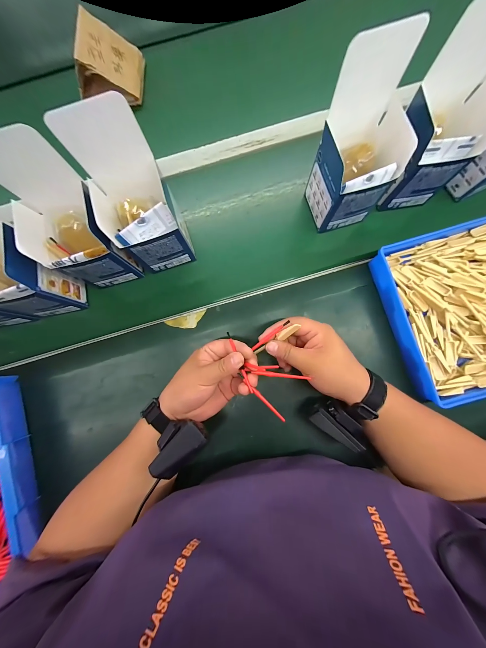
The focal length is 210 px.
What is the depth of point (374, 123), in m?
0.229
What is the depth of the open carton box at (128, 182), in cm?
27.7
